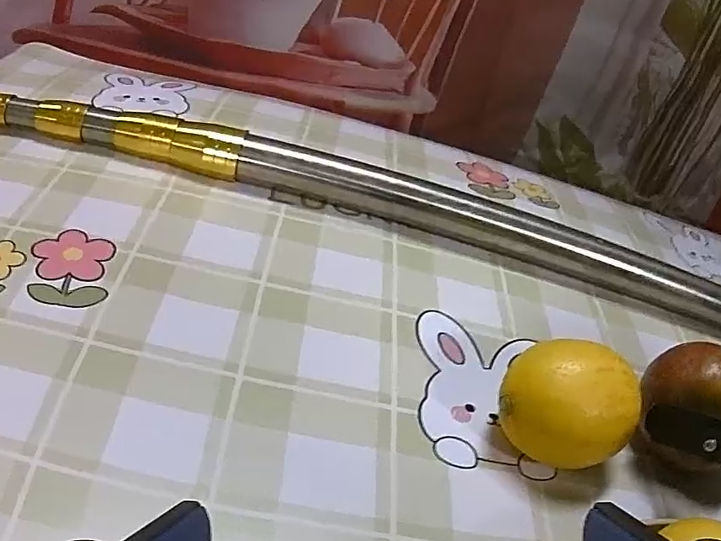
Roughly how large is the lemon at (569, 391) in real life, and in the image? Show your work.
True span ≈ 5.3 cm
Endpoints: (569, 339), (569, 469)
Span in the image = 469 - 339 = 130 px
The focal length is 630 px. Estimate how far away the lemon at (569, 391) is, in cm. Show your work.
Depth = focal length * true span / span in the image = 630 * 5.3 / 130 = 25.7 cm
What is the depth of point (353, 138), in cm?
44.2
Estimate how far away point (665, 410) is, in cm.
27.0
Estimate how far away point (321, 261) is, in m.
0.325
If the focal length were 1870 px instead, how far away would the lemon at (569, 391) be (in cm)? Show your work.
Depth = focal length * true span / span in the image = 1870 * 5.3 / 130 = 76.2 cm
